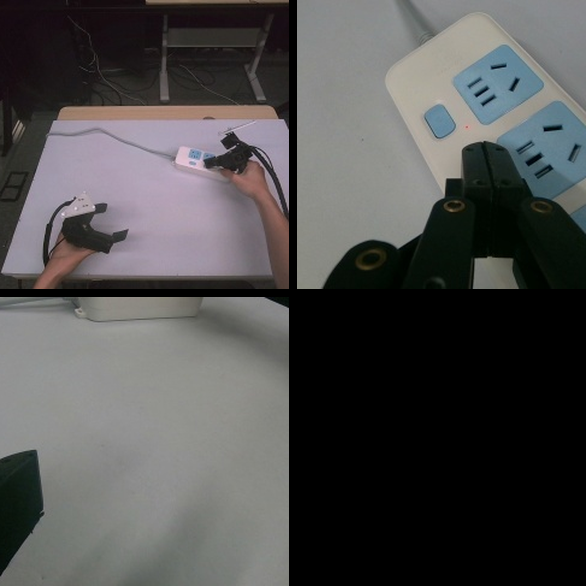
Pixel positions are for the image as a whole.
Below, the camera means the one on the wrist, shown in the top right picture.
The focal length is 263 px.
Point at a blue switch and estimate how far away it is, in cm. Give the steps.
Position in the image: (439, 121)
Edge pixels: (430, 127), (449, 115)
Size in the image = sqrt((449 - 430)^2 + (127 - 115)^2) = 22 px
Real size: about 1.1 cm
Distance = focal length * real size / size in the image = 263 * 1.1 / 22 = 13.2 cm
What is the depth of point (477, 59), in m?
0.134
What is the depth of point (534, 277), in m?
0.060
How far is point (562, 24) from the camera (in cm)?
16.1
